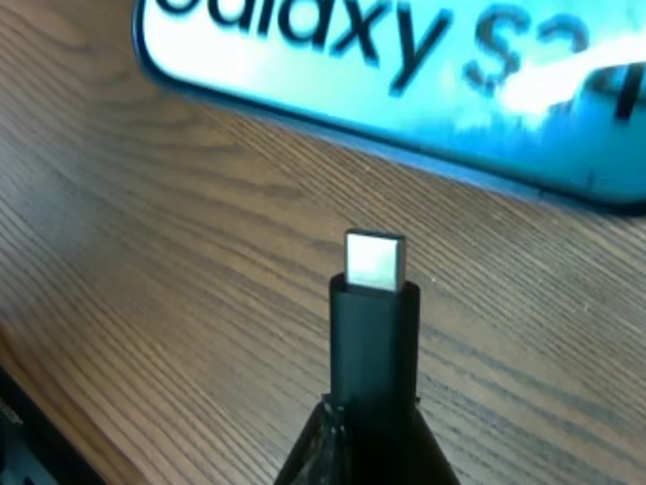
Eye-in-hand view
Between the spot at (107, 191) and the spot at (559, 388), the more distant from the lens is the spot at (107, 191).
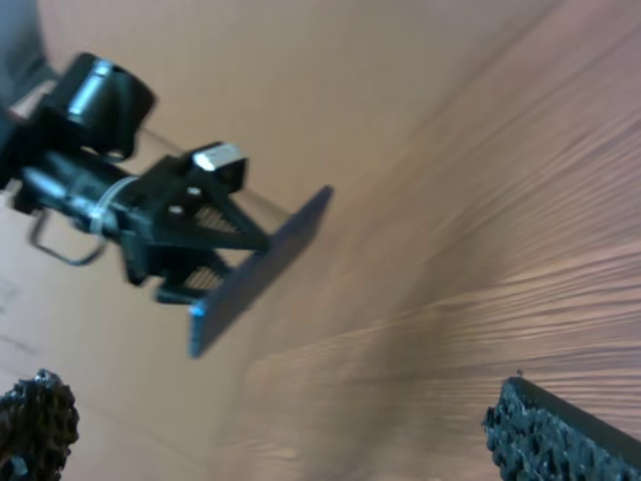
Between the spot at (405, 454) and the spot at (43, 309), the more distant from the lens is the spot at (43, 309).
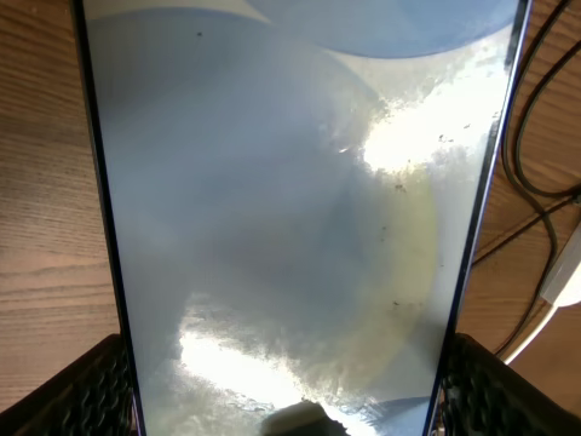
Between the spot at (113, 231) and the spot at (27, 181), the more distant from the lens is the spot at (27, 181).
